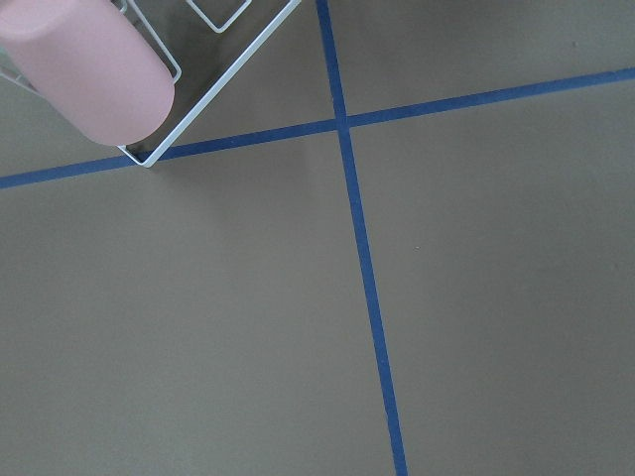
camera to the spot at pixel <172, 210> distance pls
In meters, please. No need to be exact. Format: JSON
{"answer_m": 0.40}

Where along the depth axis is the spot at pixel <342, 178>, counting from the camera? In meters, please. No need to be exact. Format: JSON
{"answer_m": 0.39}

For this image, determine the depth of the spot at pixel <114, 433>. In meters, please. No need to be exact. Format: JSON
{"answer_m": 0.40}

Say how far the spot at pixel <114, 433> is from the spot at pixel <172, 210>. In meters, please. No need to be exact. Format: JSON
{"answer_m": 0.20}

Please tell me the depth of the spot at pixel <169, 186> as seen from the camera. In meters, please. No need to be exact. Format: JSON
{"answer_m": 0.40}

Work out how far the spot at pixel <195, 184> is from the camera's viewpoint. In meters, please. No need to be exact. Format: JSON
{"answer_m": 0.40}

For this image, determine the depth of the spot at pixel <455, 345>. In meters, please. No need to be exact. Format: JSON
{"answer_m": 0.39}

